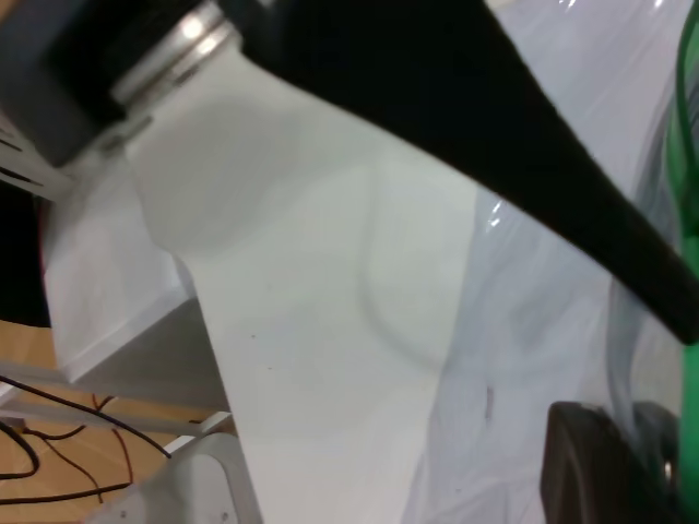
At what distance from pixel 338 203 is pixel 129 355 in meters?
0.714

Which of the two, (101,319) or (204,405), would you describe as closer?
(101,319)

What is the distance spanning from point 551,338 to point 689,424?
203mm

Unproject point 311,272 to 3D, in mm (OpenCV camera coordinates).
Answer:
(-20, 3, 412)

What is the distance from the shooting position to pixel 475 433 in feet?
1.066

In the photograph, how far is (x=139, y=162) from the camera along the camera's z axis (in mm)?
534

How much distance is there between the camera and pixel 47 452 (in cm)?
164.5

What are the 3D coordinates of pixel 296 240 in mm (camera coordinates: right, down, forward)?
(-30, -17, 426)

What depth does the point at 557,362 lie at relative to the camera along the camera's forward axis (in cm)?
30.6

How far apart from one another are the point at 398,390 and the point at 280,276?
11.4 cm

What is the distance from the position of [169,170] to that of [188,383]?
0.774 m

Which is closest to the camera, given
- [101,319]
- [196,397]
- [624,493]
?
[624,493]

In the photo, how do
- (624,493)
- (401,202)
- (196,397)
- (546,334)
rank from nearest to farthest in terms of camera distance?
(624,493), (546,334), (401,202), (196,397)

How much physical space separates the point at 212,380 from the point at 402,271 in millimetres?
932

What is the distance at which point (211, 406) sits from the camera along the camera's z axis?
1.374 meters

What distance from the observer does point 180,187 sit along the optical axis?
500 millimetres

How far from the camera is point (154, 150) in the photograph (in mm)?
528

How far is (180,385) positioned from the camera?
1212mm

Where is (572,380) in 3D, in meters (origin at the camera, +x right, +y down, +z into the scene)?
(0.102, 0.050, 0.298)

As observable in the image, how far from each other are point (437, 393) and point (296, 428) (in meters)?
0.091

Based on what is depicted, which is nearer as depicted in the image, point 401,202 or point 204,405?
point 401,202

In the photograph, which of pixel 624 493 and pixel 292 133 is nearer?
pixel 624 493

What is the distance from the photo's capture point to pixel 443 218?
37.2 centimetres
